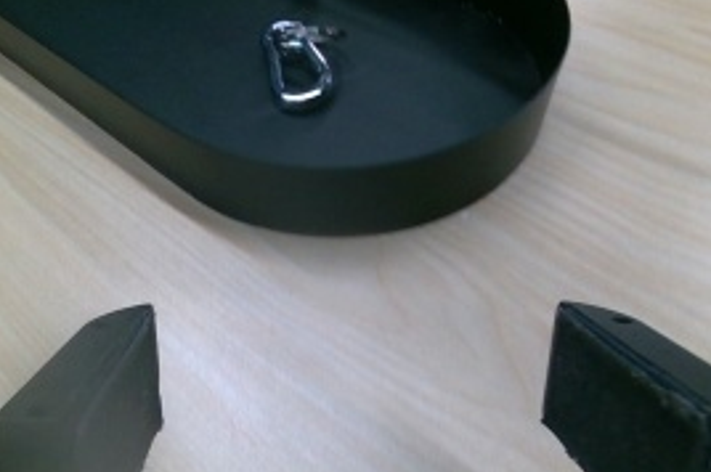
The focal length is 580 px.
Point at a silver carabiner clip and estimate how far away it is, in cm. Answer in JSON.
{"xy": [293, 38], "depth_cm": 23.0}
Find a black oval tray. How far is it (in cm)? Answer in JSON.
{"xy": [57, 27], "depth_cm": 26.2}
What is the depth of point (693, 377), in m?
0.072
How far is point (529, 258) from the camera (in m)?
0.171
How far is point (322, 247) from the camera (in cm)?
17.9
